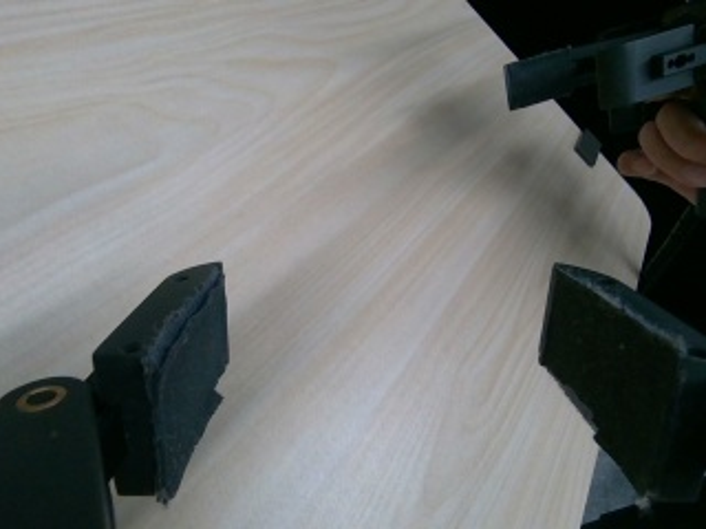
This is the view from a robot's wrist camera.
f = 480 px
The distance between the lens and the spot at (x=515, y=338) is 24.0 cm.
The straight-line distance between the spot at (x=301, y=499) and the spot at (x=215, y=508) is 2.7 cm.
Depth comparison of the spot at (x=234, y=197) and the spot at (x=215, y=508): the farther is the spot at (x=234, y=197).
Of the spot at (x=610, y=307) and the spot at (x=301, y=499), the one in front from the camera's view is the spot at (x=610, y=307).
Along the camera's viewing axis, the spot at (x=7, y=228) is 13.8 cm out.
The camera depth at the spot at (x=495, y=347) is 22.9 cm.
